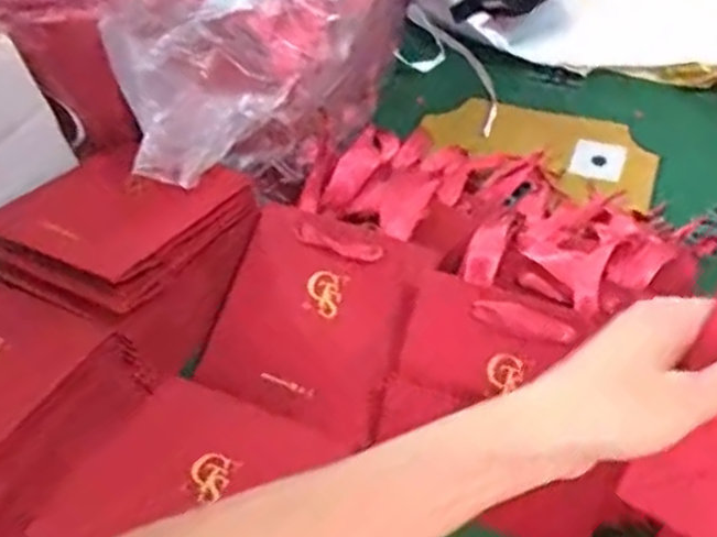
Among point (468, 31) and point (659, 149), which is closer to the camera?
point (659, 149)

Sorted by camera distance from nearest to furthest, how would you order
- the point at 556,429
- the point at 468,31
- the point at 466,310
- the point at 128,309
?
the point at 556,429 → the point at 466,310 → the point at 128,309 → the point at 468,31

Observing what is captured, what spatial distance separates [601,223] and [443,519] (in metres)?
0.265

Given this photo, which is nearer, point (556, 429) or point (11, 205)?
point (556, 429)

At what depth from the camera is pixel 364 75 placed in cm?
68.8

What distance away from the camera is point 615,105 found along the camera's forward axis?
675mm

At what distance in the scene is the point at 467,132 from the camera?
2.222 ft

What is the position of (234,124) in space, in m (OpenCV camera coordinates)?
(-0.080, -0.095, 0.514)

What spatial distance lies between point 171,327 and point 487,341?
0.218 meters

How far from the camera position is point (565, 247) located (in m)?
0.488

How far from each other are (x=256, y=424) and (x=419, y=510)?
219mm

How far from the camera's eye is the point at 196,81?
0.495 metres

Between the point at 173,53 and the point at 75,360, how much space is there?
20.9 centimetres

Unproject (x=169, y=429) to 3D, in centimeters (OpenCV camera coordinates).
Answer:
(-12.0, 10.4, 51.7)

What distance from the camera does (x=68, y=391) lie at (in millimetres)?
512

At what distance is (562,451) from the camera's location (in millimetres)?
316

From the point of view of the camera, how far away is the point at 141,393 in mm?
520

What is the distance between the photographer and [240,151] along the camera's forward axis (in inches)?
24.29

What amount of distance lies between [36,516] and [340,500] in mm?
268

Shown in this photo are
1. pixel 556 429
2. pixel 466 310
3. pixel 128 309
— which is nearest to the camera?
pixel 556 429

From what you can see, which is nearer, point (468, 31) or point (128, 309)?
point (128, 309)

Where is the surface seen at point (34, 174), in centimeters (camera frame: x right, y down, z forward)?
(-24.2, -7.2, 60.3)

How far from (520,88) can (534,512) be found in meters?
0.394
